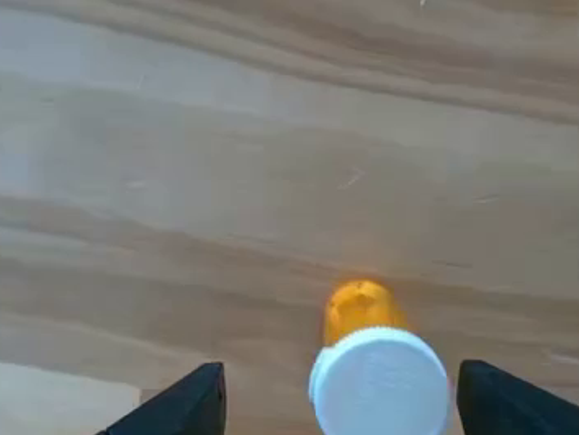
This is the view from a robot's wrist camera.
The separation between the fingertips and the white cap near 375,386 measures 0.6 cm.
